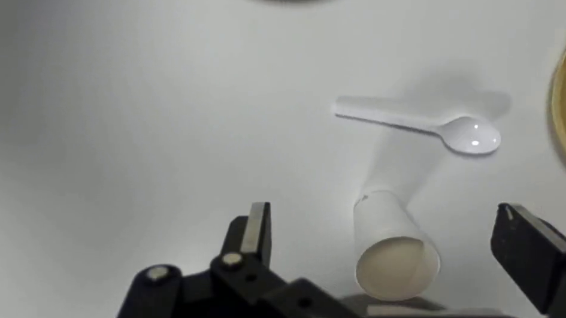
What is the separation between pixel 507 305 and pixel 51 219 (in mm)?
563

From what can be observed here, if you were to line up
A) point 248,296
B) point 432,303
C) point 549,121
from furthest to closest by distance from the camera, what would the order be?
point 432,303 > point 549,121 > point 248,296

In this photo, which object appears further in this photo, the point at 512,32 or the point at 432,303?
the point at 432,303

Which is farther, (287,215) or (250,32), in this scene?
(287,215)

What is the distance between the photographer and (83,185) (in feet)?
1.475

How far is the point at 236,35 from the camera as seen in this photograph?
377mm

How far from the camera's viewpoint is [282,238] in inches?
18.66

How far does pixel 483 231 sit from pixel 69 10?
48.1 centimetres

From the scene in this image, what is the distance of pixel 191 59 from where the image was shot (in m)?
0.388

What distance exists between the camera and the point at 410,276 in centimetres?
38.6

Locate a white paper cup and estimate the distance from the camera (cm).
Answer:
[378,216], 38.6 cm

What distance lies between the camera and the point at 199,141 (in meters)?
0.423

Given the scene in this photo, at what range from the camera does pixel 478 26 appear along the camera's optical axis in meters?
0.367

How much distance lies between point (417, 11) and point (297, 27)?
0.107 meters

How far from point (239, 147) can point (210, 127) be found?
36 mm

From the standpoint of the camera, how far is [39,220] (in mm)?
471

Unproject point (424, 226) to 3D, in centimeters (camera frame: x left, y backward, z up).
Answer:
(-16.3, -46.3, -7.8)

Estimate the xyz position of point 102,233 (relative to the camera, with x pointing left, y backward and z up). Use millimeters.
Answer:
(206, -476, -85)

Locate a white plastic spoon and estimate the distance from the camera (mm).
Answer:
[468, 135], 394 mm
